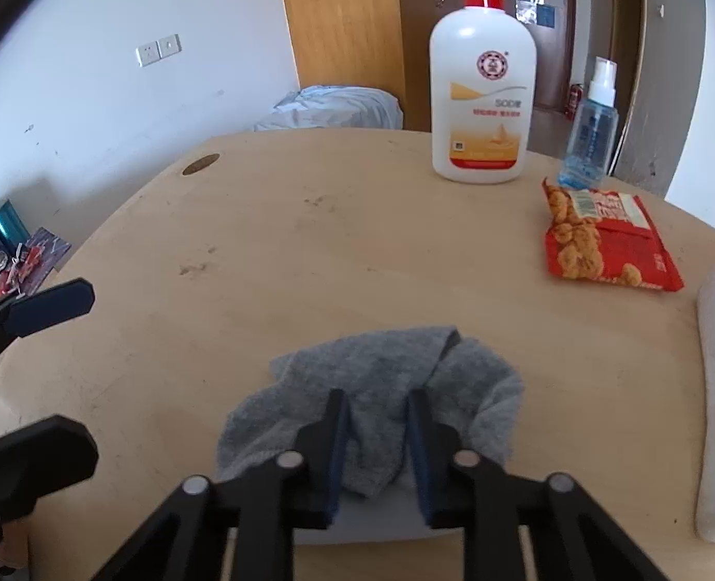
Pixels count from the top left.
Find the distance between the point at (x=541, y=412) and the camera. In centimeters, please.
11.3 cm.
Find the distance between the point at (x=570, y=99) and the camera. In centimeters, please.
237.8 cm.
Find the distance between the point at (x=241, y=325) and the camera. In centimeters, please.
17.0 cm.
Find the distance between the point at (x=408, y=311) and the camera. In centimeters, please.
16.1 cm.
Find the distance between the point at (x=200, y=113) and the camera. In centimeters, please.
99.7 cm.
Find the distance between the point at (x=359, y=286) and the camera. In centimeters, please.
17.7 cm.
